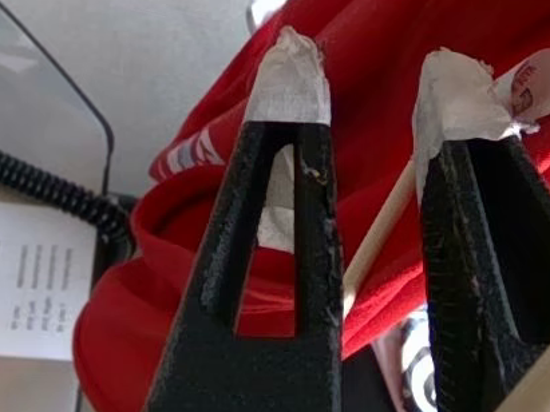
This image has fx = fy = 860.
Q: Where along the depth axis is the spot at (497, 35), counting from the camera?
1. 0.268 m 2. 0.137 m
A: 2
Q: Give the 3D distance separating the spot at (497, 35) and the spot at (541, 238).
1. 0.128 m 2. 0.059 m
A: 2
Q: How far into the scene is the spot at (482, 203), counting from the camera?
1. 0.054 m 2. 0.092 m
A: 2
Q: Which of the spot at (538, 71) and the spot at (541, 238) is at the greater distance from the camera?
1. the spot at (538, 71) 2. the spot at (541, 238)
A: 1
Q: Estimate depth: the spot at (546, 125).
1. 0.060 m 2. 0.130 m 3. 0.280 m
A: 2
Q: How far away from the viewer does the spot at (28, 74) sit?
1. 1.138 m 2. 0.643 m 3. 0.363 m 4. 0.205 m
A: 2
